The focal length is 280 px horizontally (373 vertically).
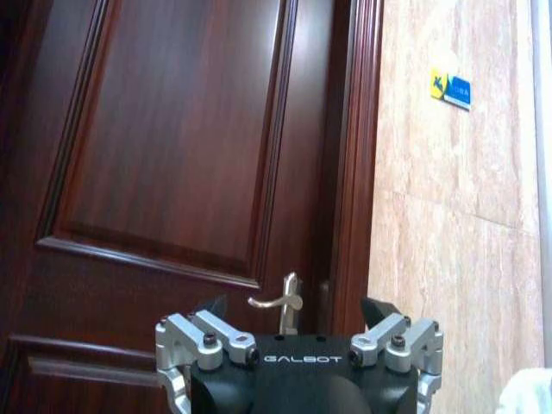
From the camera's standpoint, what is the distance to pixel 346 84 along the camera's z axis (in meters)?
0.650

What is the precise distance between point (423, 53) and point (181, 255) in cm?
69.3

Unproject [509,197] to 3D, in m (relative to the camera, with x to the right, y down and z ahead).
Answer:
(0.581, -0.024, 0.707)

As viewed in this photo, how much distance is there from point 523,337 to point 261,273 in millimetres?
627

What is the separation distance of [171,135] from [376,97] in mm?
470

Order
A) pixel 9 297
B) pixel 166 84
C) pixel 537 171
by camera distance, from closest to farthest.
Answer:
pixel 9 297, pixel 166 84, pixel 537 171

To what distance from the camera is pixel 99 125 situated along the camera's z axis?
0.588 metres

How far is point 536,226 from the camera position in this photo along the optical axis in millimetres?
715

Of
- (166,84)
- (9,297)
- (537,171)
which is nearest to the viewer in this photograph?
(9,297)

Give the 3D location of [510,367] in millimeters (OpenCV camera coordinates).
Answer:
(525, 270, 637)

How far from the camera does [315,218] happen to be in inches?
26.71

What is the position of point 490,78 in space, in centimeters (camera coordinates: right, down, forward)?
(56.6, -26.9, 75.1)

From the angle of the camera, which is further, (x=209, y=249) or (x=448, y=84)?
(x=448, y=84)

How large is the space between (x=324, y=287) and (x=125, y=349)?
0.412m

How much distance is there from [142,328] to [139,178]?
232 mm

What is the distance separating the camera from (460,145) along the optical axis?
0.693m

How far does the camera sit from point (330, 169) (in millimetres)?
665

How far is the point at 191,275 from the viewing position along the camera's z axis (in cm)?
59.1

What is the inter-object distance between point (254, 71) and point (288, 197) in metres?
0.253

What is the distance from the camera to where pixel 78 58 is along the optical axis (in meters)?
0.596

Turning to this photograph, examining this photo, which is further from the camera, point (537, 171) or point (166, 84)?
point (537, 171)

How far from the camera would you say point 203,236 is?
0.609 m

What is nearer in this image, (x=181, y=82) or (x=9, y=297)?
(x=9, y=297)
